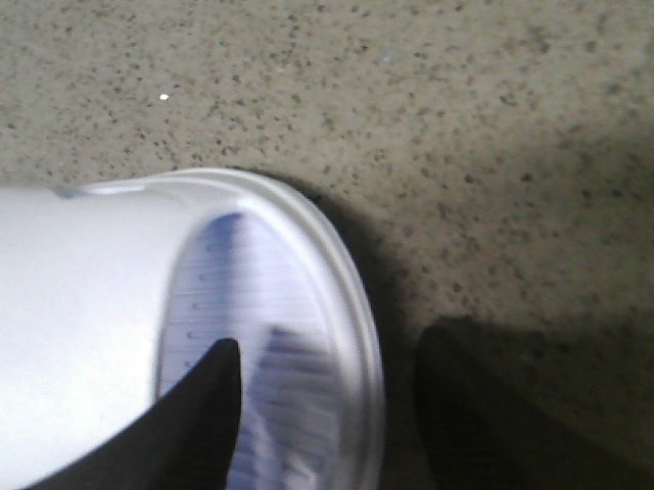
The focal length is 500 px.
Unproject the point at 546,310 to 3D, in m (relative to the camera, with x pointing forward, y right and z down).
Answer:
(0.118, 0.051, 0.018)

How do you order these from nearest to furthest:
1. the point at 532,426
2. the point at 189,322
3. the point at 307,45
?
the point at 532,426 < the point at 189,322 < the point at 307,45

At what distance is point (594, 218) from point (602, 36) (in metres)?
0.047

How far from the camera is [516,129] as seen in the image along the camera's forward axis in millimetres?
130

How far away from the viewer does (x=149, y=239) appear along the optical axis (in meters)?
0.125

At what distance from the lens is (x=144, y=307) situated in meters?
0.118

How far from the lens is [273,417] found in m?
0.122

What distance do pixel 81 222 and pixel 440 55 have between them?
0.358ft

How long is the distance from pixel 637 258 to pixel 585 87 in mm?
44

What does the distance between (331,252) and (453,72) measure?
64 millimetres

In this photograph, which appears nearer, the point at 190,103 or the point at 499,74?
the point at 499,74

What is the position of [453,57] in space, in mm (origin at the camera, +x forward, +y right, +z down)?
(141, 34, -50)

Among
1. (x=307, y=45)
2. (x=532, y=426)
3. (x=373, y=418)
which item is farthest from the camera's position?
(x=307, y=45)

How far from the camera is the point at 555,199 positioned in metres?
0.122

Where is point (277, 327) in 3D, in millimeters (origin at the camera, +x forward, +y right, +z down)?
(126, -13, 23)

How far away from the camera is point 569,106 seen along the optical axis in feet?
0.410

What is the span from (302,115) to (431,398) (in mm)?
96

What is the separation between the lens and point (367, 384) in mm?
107

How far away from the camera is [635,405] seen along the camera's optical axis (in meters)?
0.107

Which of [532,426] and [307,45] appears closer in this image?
[532,426]

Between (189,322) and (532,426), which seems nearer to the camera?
(532,426)

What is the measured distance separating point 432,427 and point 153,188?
0.096m

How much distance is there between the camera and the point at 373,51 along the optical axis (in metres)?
0.153
